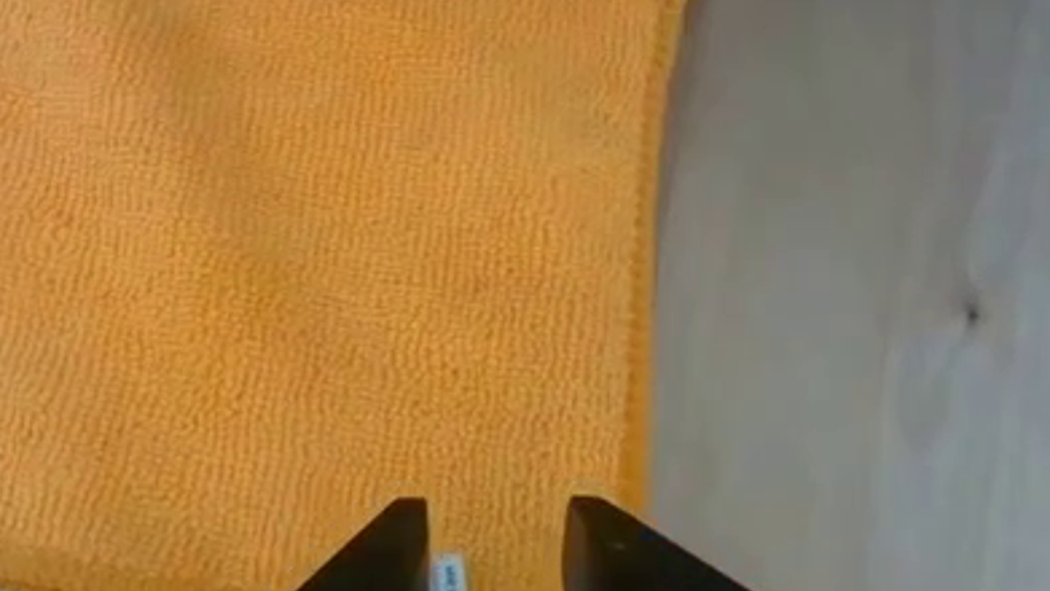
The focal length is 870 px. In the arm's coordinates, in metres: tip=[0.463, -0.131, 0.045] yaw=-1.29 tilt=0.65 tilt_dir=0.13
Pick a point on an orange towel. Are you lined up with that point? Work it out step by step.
Orange towel: at (98, 218)
Going straight down, the gripper lands at: (432, 585)
Offset right in the image: about -0.065 m
Offset up in the image: about 0.069 m
Image right, in the arm's axes = (cos(yaw), sin(yaw)) = (cos(-1.29), sin(-1.29)) = (0.277, -0.961)
Image up, in the arm's axes = (-sin(yaw), cos(yaw)) = (0.961, 0.277)
Move = offset right * image right + offset up * image up = -0.065 * (0.277, -0.961) + 0.069 * (0.961, 0.277) = (0.048, 0.082) m
Goal = tip + move = (0.463, -0.131) + (0.048, 0.082) = (0.511, -0.049) m
Length of the move = sqrt(0.048^2 + 0.082^2) = 0.095 m
Lined up (within 0.02 m)? 0.095 >= 0.02, so no
